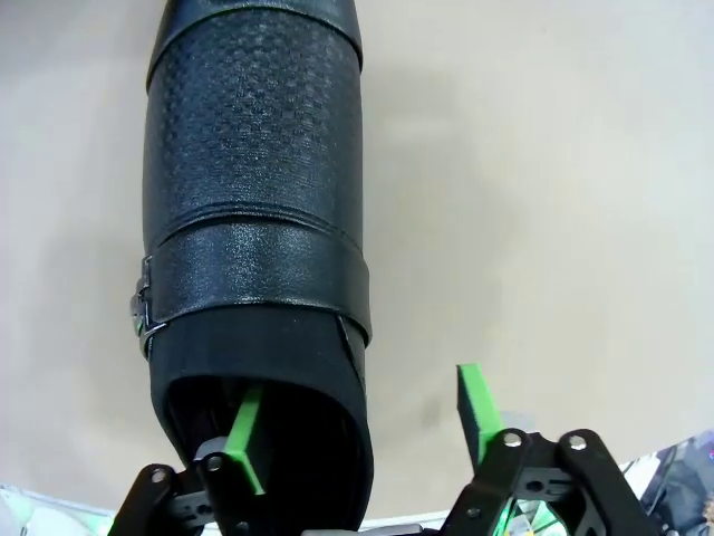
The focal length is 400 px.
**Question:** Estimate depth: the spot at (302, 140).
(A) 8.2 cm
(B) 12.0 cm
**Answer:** (B)

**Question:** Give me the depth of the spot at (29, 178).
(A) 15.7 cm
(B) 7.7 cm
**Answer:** (A)

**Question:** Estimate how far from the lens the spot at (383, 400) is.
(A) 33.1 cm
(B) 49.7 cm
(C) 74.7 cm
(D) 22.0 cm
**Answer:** (D)

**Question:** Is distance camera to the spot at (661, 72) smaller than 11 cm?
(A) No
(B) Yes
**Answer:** (A)

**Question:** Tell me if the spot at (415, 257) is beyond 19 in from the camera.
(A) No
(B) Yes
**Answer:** (A)

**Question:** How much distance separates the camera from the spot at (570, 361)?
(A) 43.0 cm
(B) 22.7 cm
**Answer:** (B)

